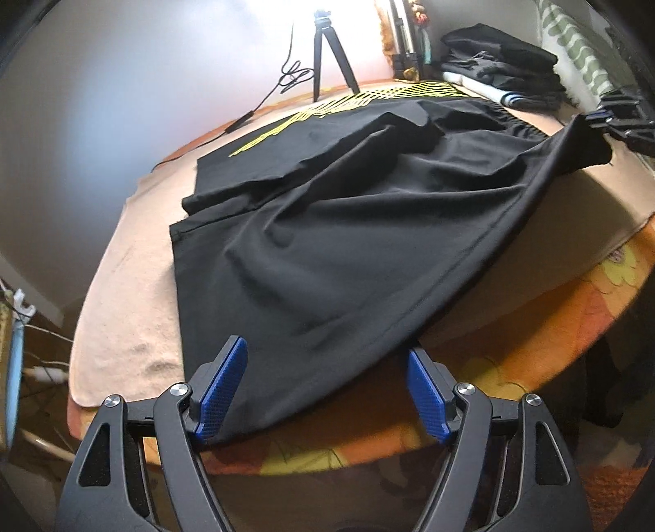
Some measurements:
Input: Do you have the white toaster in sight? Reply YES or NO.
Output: NO
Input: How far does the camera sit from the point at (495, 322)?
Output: 0.115 m
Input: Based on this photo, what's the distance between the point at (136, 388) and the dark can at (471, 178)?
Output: no dark can in view
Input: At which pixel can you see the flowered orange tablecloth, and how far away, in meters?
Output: (532, 348), 0.100 m
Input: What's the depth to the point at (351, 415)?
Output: 0.109 m
